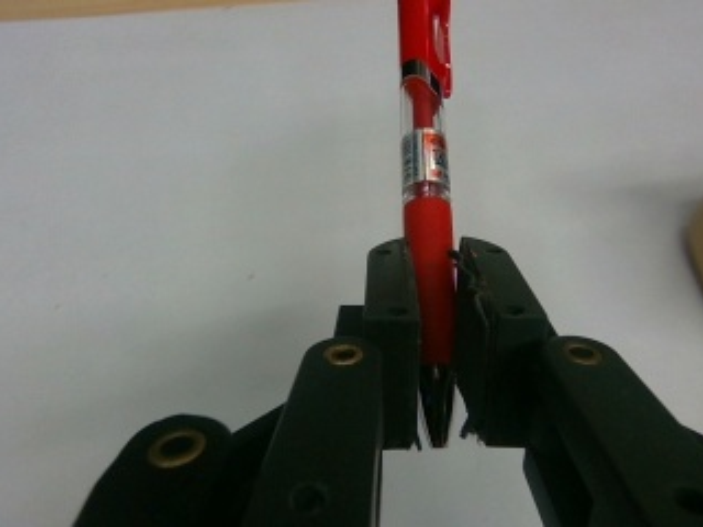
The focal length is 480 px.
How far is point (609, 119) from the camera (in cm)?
25.8
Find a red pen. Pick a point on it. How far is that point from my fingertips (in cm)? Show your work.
Where the fingertips would meet: at (432, 291), depth ≈ 11.2 cm
Red pen: at (418, 130), depth ≈ 12.0 cm
Ahead = object depth − fingertip depth = 12.0 − 11.2 = 0.8 cm
Right of the fingertips ≈ -0.3 cm
Down from the fingertips ≈ -4.0 cm
Distance = √(ahead² + right² + down²) = √(0.8² + (-0.3)² + (-4.0)²) = 4.1 cm
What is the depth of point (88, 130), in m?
0.22
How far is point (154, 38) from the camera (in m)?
0.26
